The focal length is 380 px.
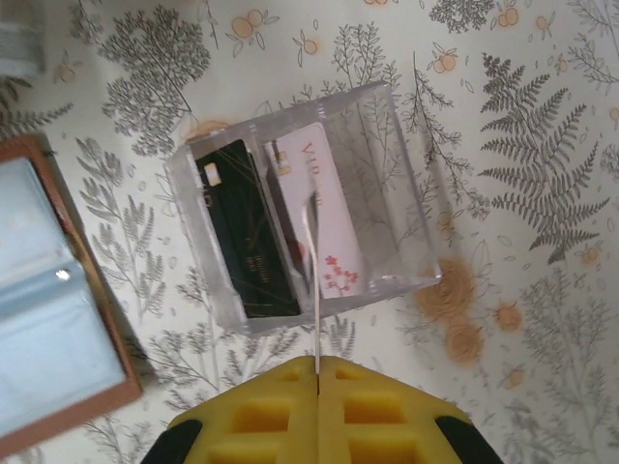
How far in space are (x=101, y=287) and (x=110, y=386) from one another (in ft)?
0.182

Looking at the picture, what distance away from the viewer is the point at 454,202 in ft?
0.843

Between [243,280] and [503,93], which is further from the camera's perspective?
[503,93]

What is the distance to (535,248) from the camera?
0.890 feet

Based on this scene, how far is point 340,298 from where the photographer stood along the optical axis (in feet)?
0.640

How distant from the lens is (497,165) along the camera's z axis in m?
0.263

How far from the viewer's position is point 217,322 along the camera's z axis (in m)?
0.229

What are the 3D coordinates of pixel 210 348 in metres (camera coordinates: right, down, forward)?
(-0.062, 0.071, 0.229)

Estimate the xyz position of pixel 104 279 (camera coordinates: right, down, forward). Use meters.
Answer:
(-0.120, 0.028, 0.216)

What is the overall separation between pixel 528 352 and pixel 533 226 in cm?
9.2

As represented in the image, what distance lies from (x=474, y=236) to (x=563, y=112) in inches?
4.51

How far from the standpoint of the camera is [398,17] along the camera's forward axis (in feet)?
0.803

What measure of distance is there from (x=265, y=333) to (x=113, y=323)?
8.8 cm

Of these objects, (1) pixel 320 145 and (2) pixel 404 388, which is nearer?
(2) pixel 404 388

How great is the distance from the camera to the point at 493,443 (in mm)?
271

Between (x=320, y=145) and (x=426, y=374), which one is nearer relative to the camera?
(x=320, y=145)

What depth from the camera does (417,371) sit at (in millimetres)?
256
